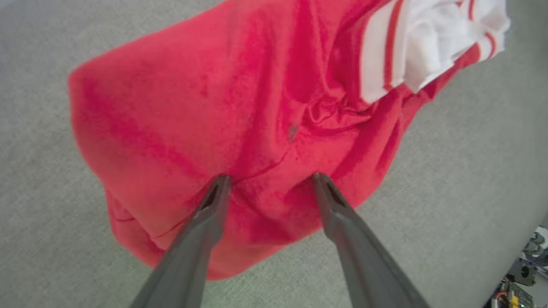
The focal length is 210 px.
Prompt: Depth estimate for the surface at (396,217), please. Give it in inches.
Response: Somewhere near 6.4 inches.

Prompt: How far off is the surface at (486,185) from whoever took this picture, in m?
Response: It's about 0.183 metres away.

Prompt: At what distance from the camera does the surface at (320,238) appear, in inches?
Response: I'd say 6.0 inches.

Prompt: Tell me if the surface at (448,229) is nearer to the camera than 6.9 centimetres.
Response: no

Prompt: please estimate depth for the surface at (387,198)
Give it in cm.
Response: Estimated at 16.4 centimetres.

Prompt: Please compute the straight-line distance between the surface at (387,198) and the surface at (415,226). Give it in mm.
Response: The distance is about 34 millimetres.

